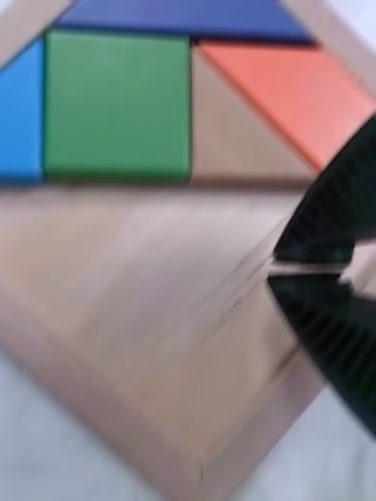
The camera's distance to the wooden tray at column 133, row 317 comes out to 13.0 centimeters.
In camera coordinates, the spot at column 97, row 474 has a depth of 12.9 centimeters.
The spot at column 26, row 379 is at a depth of 12.9 centimeters.
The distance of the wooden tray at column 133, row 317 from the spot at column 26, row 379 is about 3.0 centimeters.
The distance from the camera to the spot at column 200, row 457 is 12.9 centimeters.
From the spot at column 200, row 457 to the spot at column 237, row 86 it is 9.4 centimeters.
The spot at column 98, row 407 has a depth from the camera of 12.7 centimeters.
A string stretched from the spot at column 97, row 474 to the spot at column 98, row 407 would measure 1.7 centimeters.
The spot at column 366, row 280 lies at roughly 13.6 centimeters from the camera.
